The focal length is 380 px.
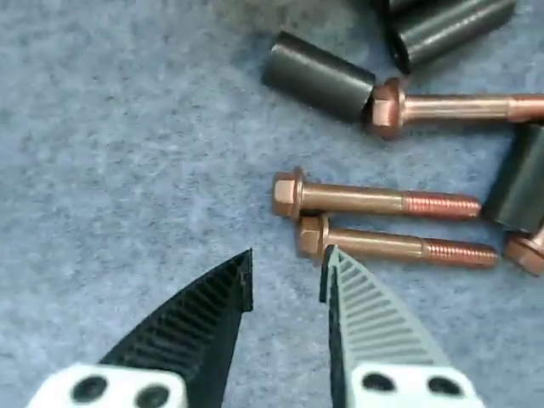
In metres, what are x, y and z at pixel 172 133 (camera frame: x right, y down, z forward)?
(-0.036, -0.025, 0.140)

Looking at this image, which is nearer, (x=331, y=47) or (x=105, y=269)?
(x=331, y=47)

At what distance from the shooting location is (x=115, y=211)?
149mm

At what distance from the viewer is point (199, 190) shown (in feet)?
0.48

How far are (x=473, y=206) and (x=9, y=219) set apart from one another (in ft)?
0.57

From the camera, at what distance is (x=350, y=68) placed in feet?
0.39

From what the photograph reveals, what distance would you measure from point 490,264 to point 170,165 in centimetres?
12.2

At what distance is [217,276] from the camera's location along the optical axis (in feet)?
0.37

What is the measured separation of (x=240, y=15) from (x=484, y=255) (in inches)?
4.70

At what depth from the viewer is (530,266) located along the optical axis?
13.4 cm

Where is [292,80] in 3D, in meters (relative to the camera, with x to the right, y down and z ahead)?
(0.007, -0.039, 0.121)

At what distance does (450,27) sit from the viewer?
0.372ft

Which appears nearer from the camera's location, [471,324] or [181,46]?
[181,46]

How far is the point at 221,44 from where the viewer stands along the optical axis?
132 mm

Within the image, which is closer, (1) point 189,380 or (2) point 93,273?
(1) point 189,380

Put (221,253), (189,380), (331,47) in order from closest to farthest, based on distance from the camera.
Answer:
(189,380) → (331,47) → (221,253)

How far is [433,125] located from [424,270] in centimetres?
5.6

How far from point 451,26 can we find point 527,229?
7.1cm

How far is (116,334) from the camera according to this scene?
0.16 metres

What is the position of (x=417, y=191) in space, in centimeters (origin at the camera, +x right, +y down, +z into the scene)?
(5.4, -0.4, 14.1)

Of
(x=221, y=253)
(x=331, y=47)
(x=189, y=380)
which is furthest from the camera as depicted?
(x=221, y=253)

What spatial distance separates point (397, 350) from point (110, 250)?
0.12 meters

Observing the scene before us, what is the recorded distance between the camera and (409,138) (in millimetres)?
137
